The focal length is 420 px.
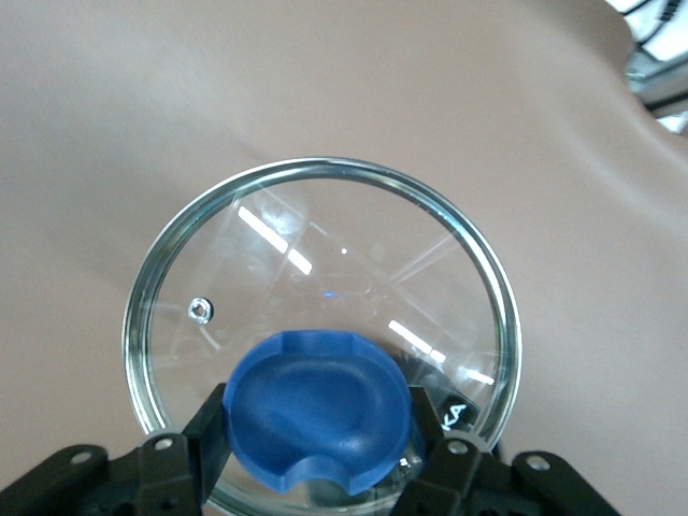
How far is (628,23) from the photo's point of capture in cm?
39.4

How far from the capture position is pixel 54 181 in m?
0.39

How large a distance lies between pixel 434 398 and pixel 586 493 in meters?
0.09

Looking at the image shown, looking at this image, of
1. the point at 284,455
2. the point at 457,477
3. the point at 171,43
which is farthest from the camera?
the point at 171,43

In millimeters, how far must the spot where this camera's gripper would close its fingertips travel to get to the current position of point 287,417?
34

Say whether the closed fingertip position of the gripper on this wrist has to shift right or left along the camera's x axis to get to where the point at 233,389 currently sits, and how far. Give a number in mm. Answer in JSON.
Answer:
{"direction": "left", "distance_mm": 25}

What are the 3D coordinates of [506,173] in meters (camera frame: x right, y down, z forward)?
(0.156, -0.087, 0.406)

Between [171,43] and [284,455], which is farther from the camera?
[171,43]

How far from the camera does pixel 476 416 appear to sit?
0.18m

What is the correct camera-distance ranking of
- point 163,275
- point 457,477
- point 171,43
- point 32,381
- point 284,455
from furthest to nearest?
1. point 32,381
2. point 171,43
3. point 163,275
4. point 284,455
5. point 457,477

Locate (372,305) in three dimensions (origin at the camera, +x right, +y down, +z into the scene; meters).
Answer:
(0.024, 0.041, 0.399)

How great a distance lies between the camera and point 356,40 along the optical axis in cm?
38.9

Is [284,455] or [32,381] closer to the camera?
[284,455]

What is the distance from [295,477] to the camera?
131mm

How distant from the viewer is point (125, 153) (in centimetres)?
39.1

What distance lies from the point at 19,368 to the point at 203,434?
1.320 ft

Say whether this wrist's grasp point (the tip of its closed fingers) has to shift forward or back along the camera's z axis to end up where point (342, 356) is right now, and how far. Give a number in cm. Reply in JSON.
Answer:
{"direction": "back", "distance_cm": 3.4}

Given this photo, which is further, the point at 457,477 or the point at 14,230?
the point at 14,230

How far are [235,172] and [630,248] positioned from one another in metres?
0.40

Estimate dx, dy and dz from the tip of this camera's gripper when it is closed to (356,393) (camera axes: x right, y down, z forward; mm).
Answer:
(13, -20, -31)

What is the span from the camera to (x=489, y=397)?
18.4 cm

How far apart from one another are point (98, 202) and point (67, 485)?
0.36 meters

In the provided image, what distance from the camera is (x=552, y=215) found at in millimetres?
412

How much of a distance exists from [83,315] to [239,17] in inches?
12.64

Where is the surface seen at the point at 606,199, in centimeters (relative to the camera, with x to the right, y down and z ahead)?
(25.9, -6.3, 41.3)

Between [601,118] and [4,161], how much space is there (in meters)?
0.57

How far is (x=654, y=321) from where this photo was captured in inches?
16.82
